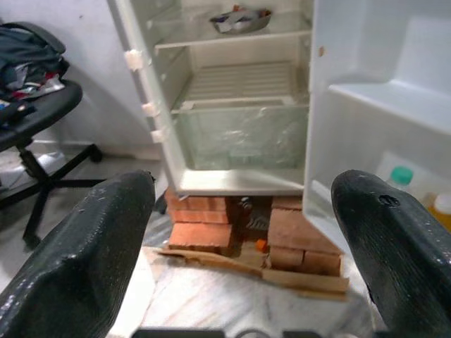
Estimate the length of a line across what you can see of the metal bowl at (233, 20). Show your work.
Physical span ≈ 14.0 cm
Edge pixels: (210, 20), (269, 20)
Apparent span = 269 - 210 = 59 px
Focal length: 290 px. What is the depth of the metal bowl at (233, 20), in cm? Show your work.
Distance from the camera = focal length × physical span / apparent span = 290 × 14.0 / 59 = 68.8 cm
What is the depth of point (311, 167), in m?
0.605
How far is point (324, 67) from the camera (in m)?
0.477
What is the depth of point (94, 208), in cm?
6.9
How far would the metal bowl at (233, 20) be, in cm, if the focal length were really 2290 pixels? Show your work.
Distance from the camera = focal length × physical span / apparent span = 2290 × 14.0 / 59 = 543.4 cm
